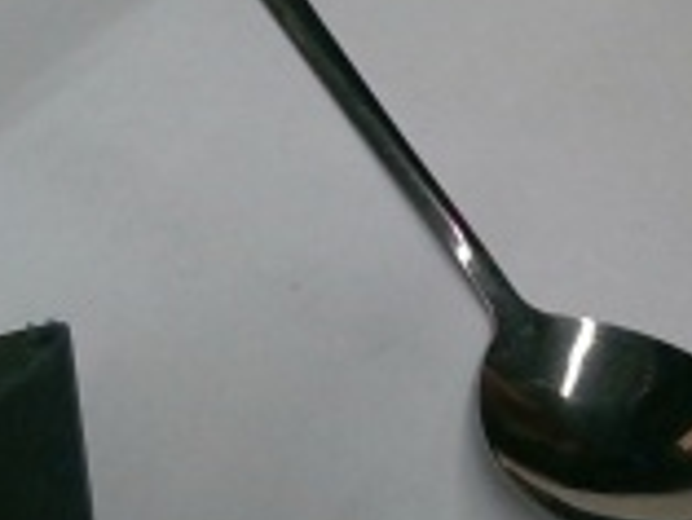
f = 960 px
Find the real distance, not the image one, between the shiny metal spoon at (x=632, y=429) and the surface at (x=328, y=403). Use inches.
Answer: Approximately 1.8 inches.
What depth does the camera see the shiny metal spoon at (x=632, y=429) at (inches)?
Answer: Approximately 5.1 inches.
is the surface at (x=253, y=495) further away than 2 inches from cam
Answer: Yes.
